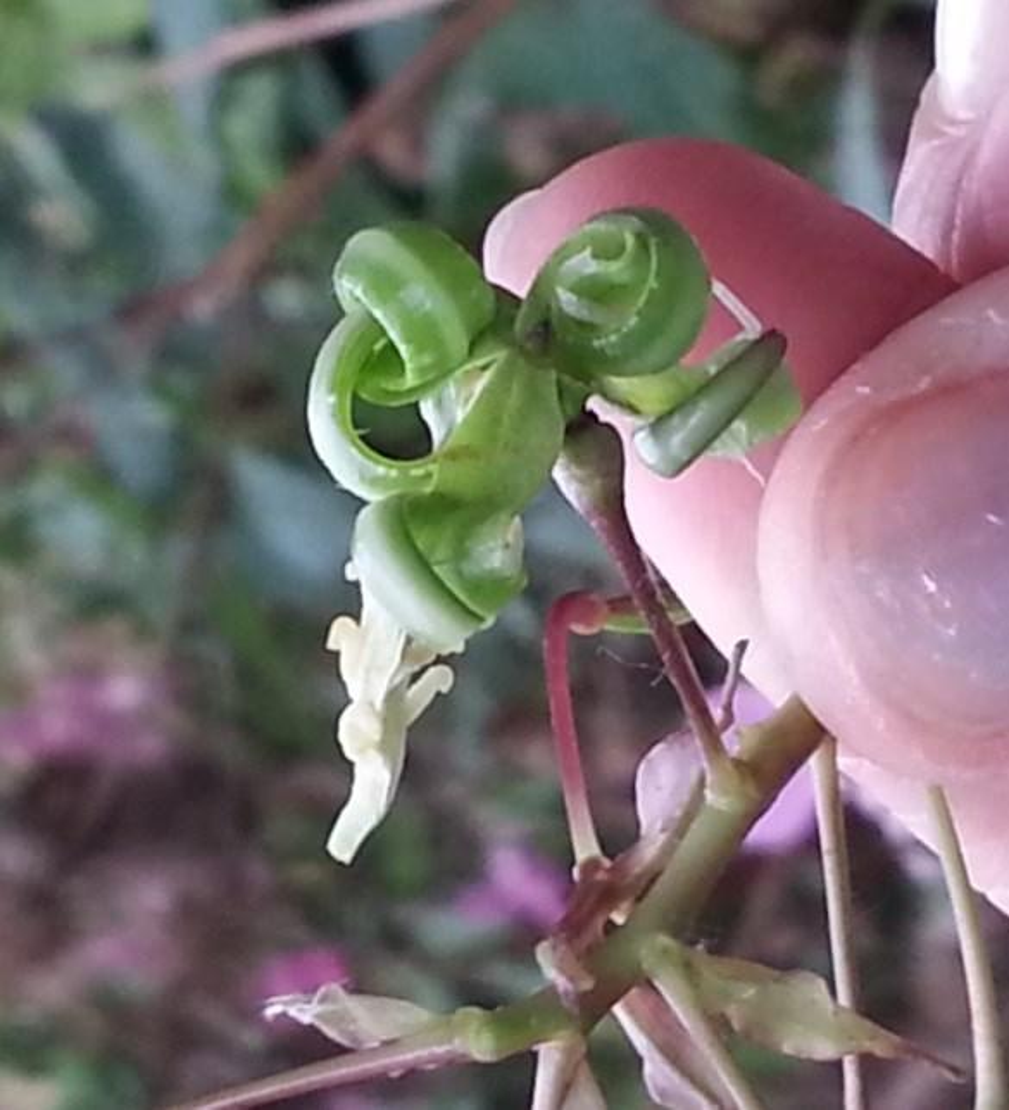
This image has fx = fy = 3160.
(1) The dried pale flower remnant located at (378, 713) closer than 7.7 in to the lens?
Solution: yep
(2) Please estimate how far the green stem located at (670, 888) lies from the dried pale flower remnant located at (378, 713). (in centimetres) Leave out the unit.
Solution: 1.1
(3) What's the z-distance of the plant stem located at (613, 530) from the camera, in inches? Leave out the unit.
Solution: 3.9
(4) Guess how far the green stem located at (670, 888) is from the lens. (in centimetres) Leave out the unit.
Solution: 10.2
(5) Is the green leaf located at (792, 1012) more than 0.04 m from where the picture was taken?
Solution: yep
